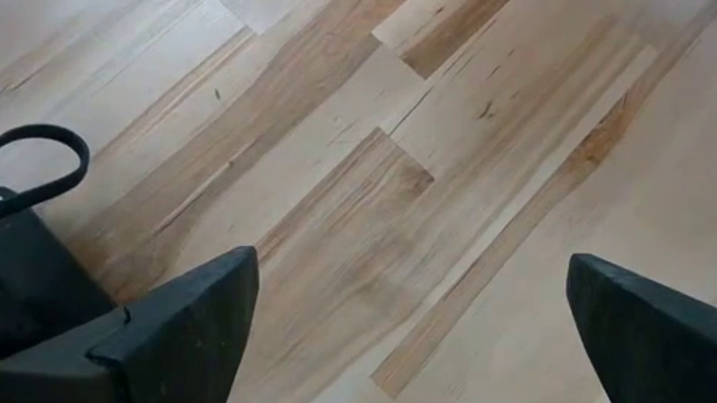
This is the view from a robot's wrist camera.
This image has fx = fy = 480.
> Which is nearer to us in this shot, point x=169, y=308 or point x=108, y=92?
point x=169, y=308
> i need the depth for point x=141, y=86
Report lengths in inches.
10.9
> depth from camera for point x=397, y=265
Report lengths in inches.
9.9
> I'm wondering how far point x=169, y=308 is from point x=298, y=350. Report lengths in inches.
7.0
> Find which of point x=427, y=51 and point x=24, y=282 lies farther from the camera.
point x=427, y=51
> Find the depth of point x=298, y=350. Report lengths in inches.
9.6
